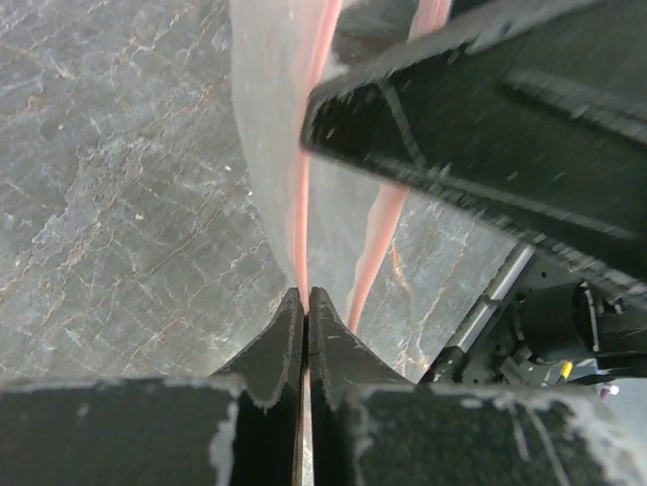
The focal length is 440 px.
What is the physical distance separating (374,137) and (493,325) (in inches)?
13.49

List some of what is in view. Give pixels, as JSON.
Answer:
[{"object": "zipper", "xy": [299, 228]}]

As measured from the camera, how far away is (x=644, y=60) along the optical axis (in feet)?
0.207

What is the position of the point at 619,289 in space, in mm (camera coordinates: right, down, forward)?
(52, 8, 77)

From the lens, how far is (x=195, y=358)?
0.890ft

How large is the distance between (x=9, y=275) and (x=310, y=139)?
238mm

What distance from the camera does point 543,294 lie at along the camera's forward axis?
0.374 m

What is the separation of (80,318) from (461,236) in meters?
0.310

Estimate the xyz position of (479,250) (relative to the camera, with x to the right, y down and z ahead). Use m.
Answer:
(0.144, 0.007, 0.405)

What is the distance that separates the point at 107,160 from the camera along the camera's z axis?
28.0 centimetres

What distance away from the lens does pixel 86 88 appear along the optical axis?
0.287 meters

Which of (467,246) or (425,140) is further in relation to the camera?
(467,246)

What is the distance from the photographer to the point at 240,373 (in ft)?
0.260

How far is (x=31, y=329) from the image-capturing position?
0.238 m

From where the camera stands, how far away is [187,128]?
1.020ft

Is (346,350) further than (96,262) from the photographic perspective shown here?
No

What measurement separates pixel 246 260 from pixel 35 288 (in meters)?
0.126

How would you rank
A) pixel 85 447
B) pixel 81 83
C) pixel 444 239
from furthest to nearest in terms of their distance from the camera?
pixel 444 239 > pixel 81 83 > pixel 85 447
